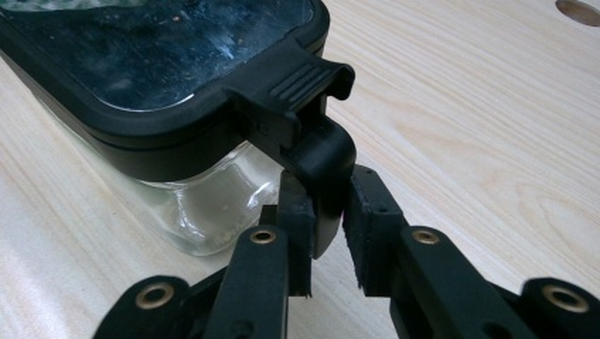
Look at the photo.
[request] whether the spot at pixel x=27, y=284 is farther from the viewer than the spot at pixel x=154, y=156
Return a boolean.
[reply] true
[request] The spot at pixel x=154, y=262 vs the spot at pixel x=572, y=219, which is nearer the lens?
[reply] spot at pixel x=154, y=262
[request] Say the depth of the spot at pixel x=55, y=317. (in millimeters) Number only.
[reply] 115
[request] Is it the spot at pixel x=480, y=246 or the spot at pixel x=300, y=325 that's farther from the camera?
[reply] spot at pixel x=480, y=246
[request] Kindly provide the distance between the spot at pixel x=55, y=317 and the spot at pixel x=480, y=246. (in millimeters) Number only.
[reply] 186
